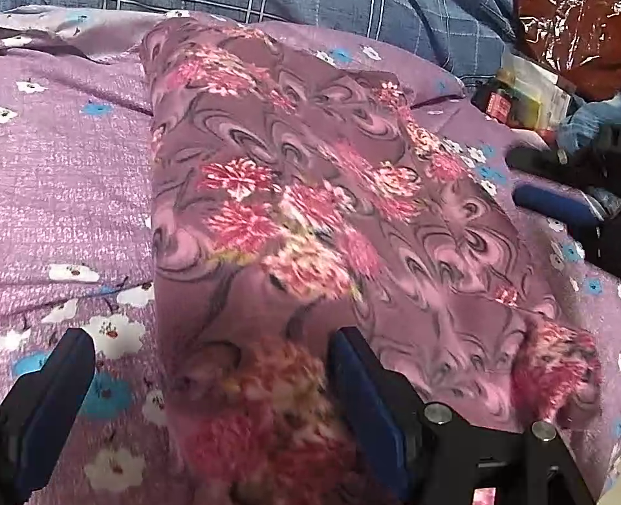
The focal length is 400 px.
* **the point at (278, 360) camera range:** 11.3 centimeters
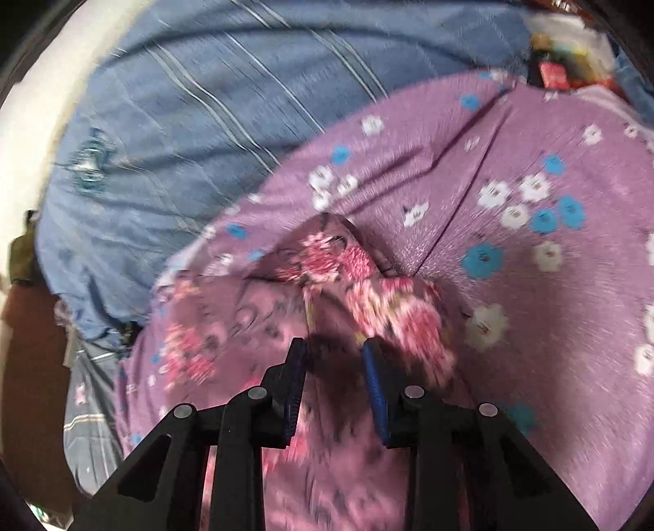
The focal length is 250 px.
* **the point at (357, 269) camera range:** 14.1 centimeters
